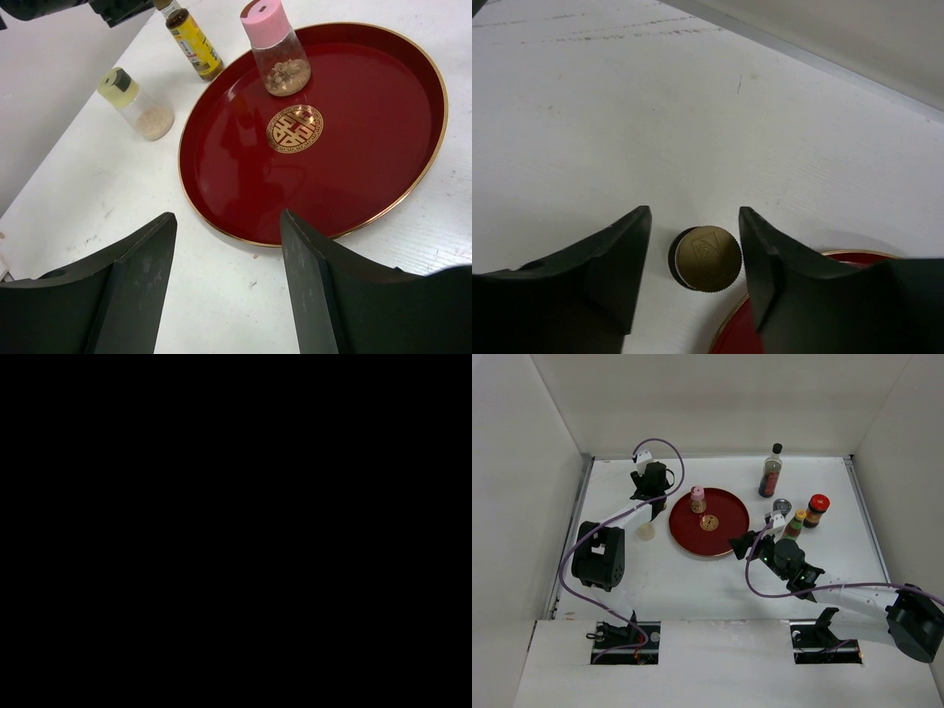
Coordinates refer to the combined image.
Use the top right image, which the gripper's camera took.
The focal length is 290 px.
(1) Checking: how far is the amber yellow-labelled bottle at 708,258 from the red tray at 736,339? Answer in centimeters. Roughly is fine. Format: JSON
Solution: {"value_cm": 17}
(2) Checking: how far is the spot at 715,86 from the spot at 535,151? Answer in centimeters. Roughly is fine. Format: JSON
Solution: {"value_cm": 20}
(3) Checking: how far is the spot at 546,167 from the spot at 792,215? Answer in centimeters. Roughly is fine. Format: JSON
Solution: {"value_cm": 25}
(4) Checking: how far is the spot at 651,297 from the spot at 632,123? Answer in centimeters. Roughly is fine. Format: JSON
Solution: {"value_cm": 17}
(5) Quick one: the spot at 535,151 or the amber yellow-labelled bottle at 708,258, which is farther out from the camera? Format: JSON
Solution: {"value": "spot at 535,151"}
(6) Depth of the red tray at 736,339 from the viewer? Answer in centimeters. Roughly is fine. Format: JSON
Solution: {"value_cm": 25}
